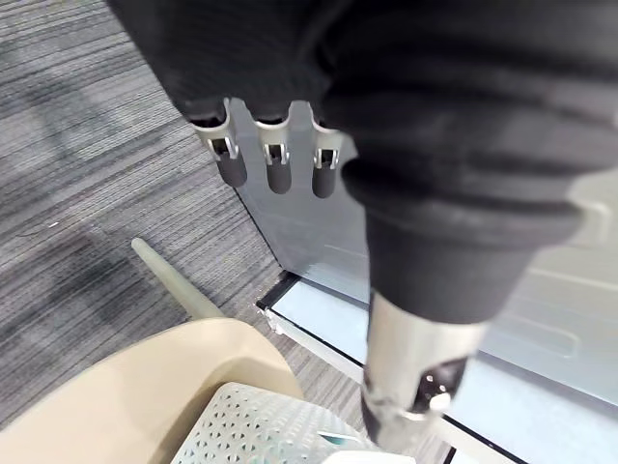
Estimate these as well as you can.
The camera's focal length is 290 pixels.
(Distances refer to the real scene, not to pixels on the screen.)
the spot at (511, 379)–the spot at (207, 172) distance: 69.1 centimeters.
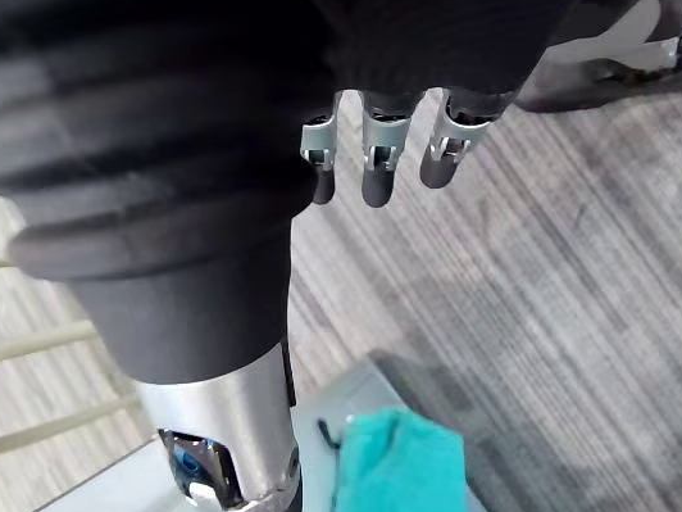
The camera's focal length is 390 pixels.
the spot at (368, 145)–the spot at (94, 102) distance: 12.4 centimeters.
